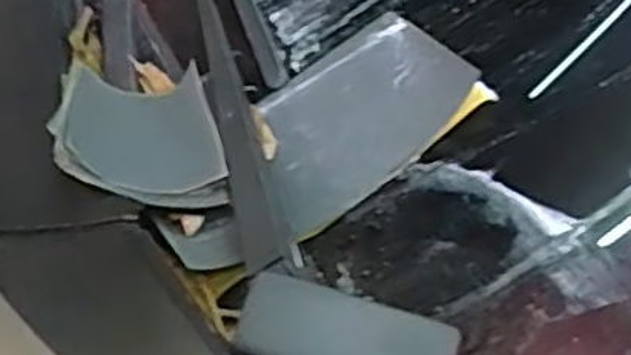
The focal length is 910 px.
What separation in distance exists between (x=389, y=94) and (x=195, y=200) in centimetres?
14.8

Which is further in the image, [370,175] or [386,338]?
[370,175]

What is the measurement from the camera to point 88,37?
2.711ft

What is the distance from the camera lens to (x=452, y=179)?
555mm

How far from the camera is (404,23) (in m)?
0.66

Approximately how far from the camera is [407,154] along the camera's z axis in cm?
57.8

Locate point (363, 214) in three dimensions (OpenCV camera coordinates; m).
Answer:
(0.030, 0.023, 0.567)

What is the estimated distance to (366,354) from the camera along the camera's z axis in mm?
456

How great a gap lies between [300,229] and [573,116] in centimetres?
18.2

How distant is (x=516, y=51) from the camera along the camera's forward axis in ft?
2.01

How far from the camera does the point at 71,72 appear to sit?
664 millimetres

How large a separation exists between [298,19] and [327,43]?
4.9 centimetres

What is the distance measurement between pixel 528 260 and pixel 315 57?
0.856 feet

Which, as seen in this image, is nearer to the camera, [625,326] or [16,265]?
[625,326]

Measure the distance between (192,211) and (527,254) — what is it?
0.22 m

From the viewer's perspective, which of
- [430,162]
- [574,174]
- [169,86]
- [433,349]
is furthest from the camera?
[169,86]

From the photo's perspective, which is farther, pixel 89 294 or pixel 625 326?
pixel 89 294

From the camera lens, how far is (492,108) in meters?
0.58

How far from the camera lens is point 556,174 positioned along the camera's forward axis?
0.53 m

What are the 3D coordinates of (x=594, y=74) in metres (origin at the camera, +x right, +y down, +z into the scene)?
(0.175, -0.065, 0.567)

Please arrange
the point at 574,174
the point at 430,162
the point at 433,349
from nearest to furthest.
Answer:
the point at 433,349 < the point at 574,174 < the point at 430,162

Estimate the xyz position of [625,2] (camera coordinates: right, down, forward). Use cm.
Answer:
(20.4, -11.5, 59.3)

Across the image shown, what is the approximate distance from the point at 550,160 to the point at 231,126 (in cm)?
21.7
